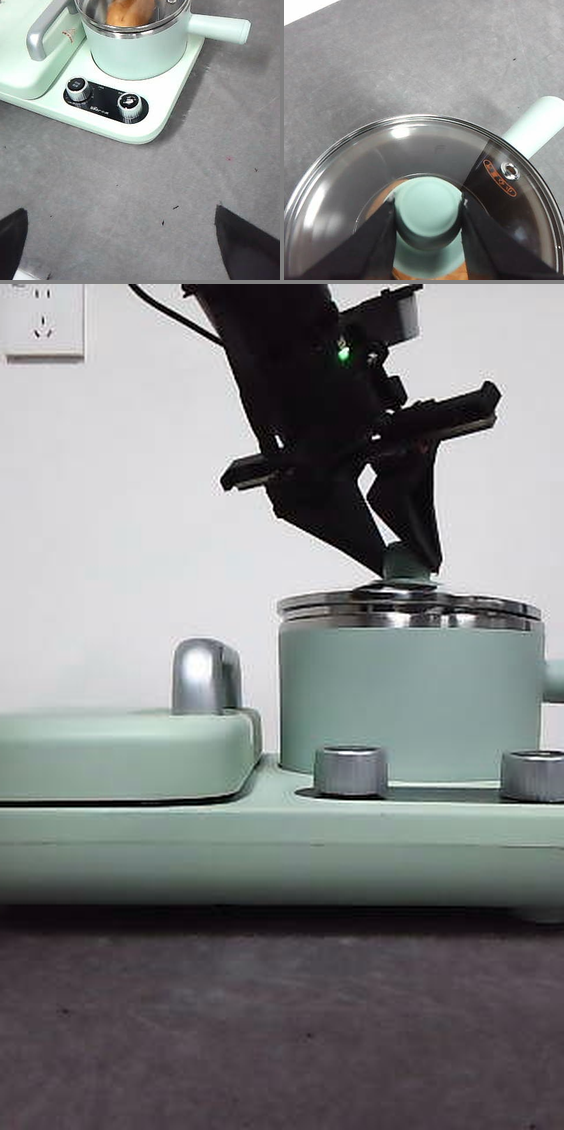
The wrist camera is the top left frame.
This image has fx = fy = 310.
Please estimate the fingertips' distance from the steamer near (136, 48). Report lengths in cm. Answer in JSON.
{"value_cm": 32.9}
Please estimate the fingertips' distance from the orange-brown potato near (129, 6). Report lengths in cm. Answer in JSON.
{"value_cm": 37.4}
